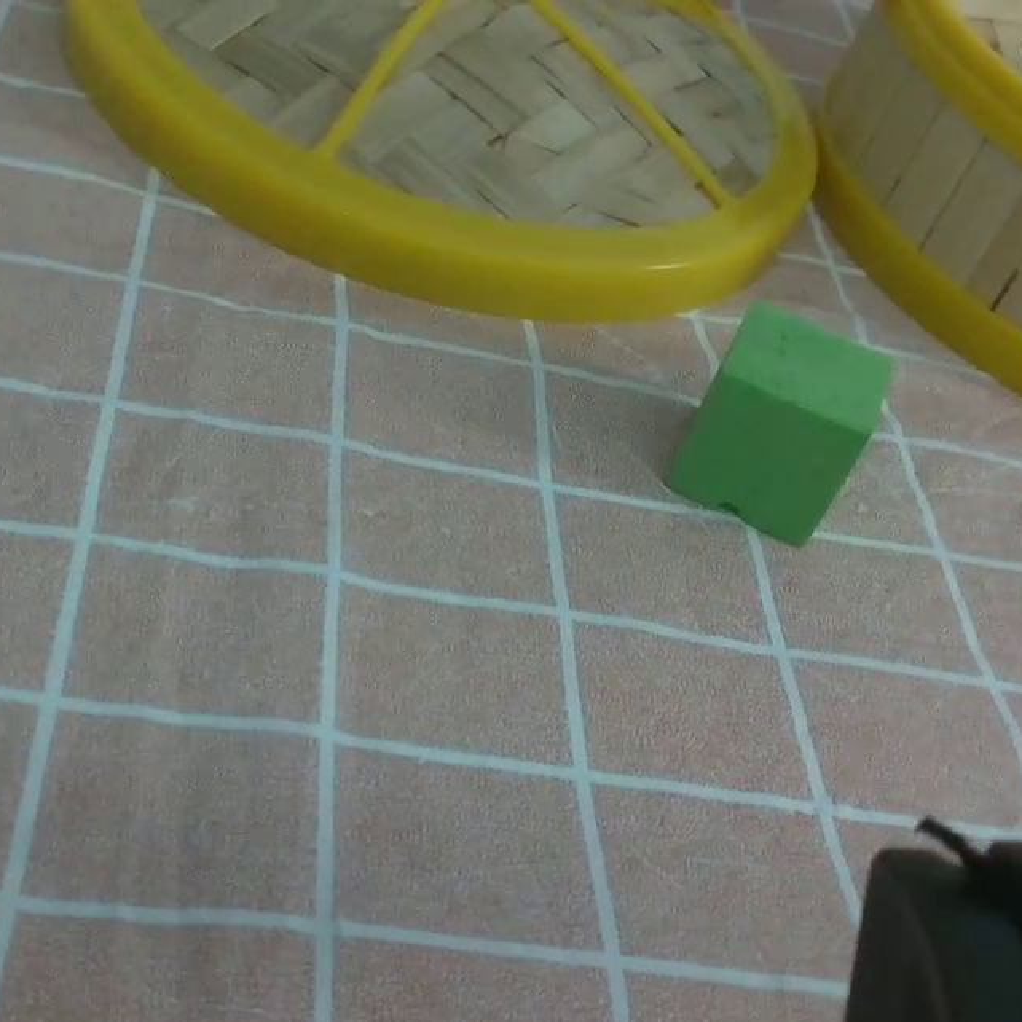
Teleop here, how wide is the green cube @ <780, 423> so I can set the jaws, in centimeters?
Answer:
3.6 centimeters.
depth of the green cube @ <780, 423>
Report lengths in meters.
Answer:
0.312 meters.
